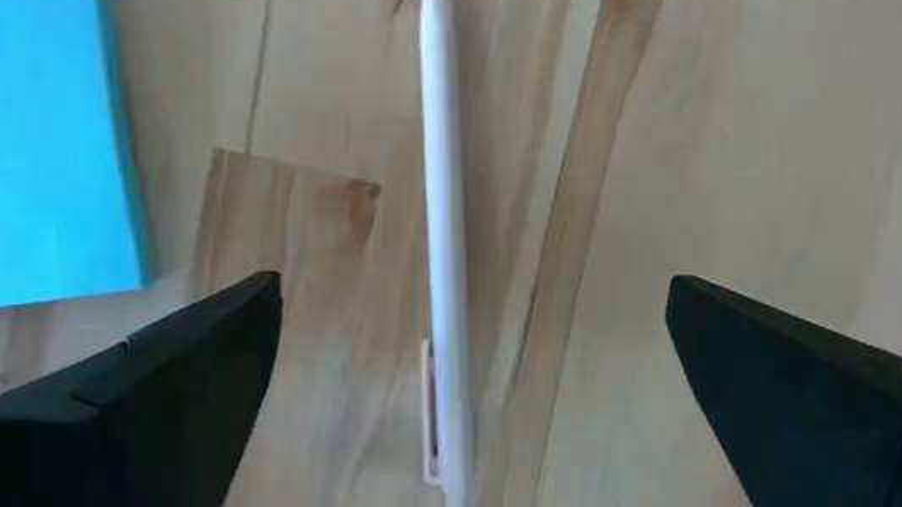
Would shifting the white pen at column 443, row 218 a little to the left in the picture bring it closer to the light-blue notepad at column 5, row 150 there?
yes
From the camera's view, the space between the light-blue notepad at column 5, row 150 and the white pen at column 443, row 218 lies on which side of the white pen at column 443, row 218, right or left?
left
